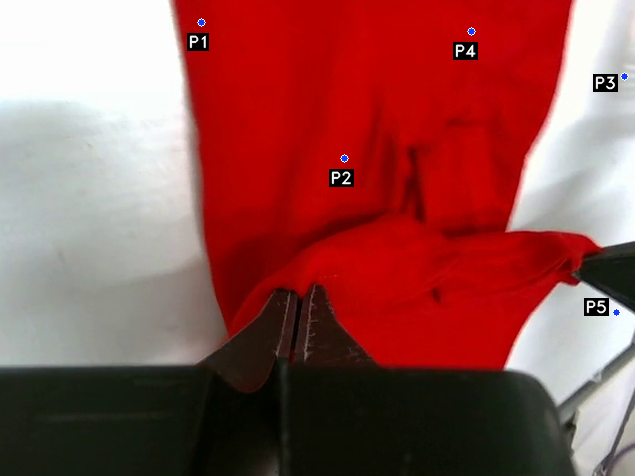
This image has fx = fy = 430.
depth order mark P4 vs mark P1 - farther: mark P4
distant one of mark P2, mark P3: mark P3
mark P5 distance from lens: 510 millimeters
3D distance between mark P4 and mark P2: 97 millimeters
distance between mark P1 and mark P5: 563 millimeters
